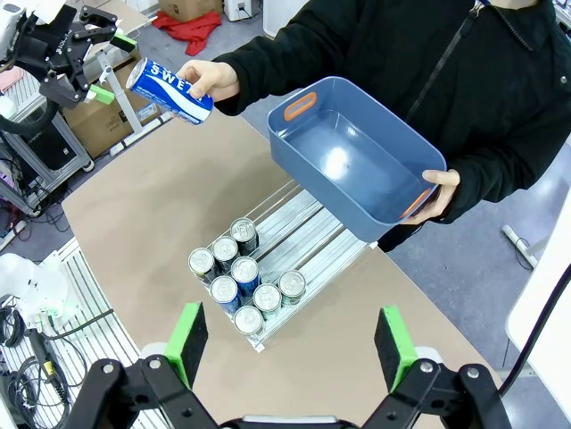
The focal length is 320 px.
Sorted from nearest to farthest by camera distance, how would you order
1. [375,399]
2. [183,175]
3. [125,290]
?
[375,399], [125,290], [183,175]

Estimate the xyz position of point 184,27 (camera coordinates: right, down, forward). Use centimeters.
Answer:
(-87.8, -171.8, 236.7)

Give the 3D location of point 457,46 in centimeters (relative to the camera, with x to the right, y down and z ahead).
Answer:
(30.6, -31.2, 44.9)

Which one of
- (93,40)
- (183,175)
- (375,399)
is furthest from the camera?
(183,175)

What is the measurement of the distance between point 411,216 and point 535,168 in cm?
30.2

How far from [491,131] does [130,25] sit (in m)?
1.575

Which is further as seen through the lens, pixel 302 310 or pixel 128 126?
pixel 128 126

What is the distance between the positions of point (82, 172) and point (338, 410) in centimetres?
203.4

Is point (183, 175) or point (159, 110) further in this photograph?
point (159, 110)

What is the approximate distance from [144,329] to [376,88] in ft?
2.417

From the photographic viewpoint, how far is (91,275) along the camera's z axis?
847 mm

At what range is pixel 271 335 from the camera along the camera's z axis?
2.214 ft

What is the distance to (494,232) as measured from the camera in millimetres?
1776

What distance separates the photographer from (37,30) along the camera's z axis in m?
0.234

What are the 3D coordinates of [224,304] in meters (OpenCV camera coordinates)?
(-0.112, 0.151, 0.580)

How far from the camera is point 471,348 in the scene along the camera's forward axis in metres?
0.656

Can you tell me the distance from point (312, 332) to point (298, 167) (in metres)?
0.366

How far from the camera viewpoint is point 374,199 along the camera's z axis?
0.565m

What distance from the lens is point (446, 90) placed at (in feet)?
1.670

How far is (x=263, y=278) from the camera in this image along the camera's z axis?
723 mm

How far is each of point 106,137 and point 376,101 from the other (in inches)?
73.00

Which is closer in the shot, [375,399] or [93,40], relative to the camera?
[93,40]

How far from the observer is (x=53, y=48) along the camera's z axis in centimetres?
27.2
